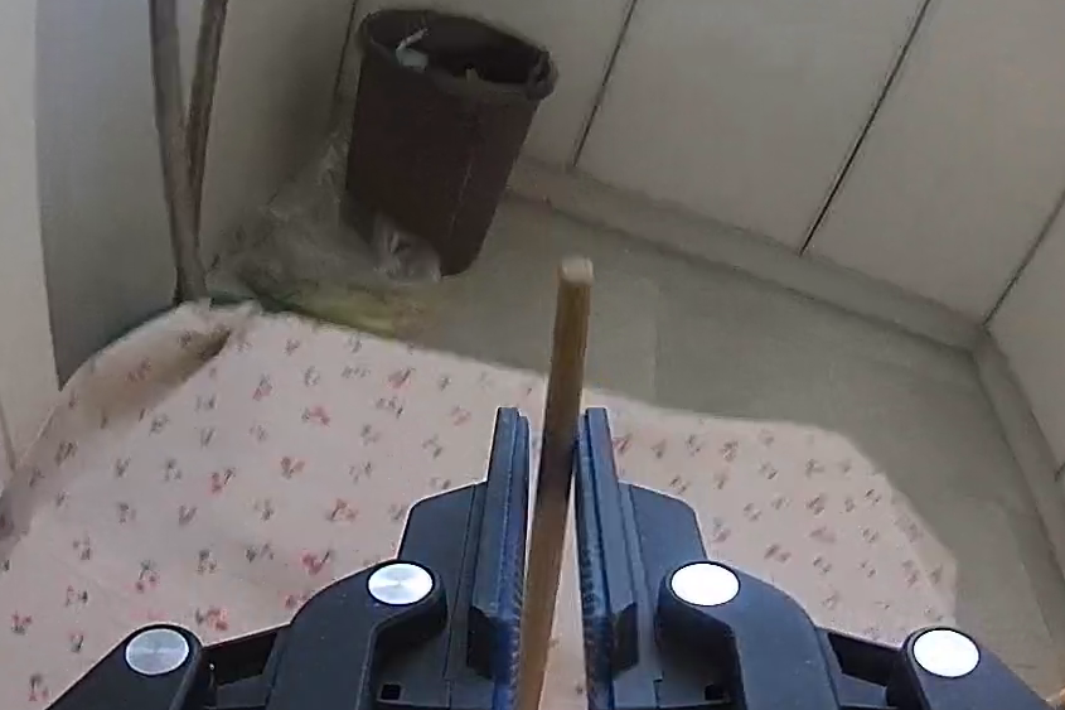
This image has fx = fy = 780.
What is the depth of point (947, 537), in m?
0.91
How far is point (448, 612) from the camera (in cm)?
7.9
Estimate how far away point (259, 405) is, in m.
0.45
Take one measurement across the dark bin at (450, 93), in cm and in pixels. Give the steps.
Real size ≈ 21.7 cm
Edges: (357, 98), (512, 168)
Size in pixels = √((512 − 357)² + (168 − 98)²) = 170 px
